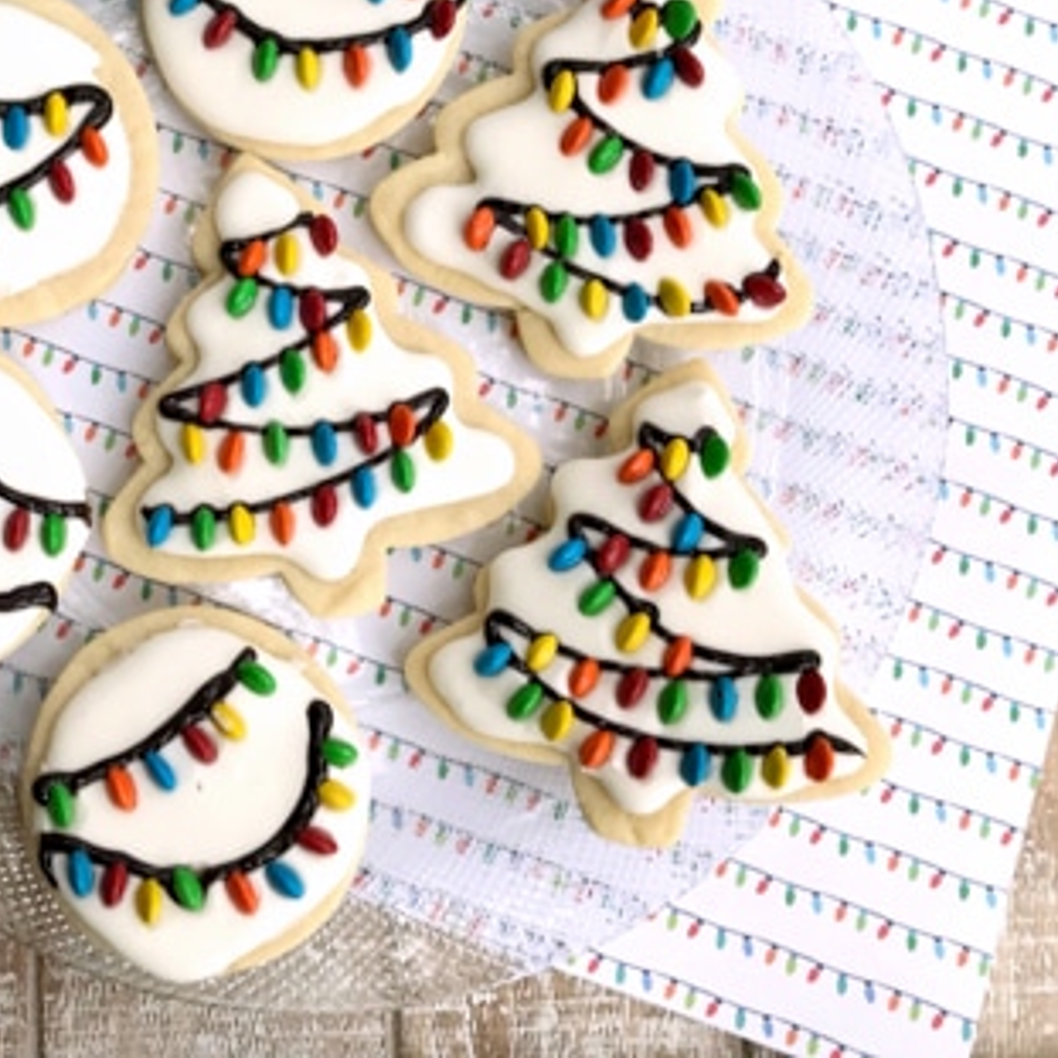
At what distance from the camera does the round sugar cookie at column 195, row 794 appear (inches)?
Approximately 25.5 inches.

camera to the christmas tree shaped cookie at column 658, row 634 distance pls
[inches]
Approximately 25.9 inches.

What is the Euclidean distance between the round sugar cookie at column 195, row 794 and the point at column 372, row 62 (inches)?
Approximately 6.5 inches.

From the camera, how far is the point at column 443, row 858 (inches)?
Approximately 26.3 inches.

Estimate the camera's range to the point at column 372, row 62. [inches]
Approximately 26.2 inches.

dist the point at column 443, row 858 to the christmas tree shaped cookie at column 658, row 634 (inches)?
Approximately 2.7 inches.

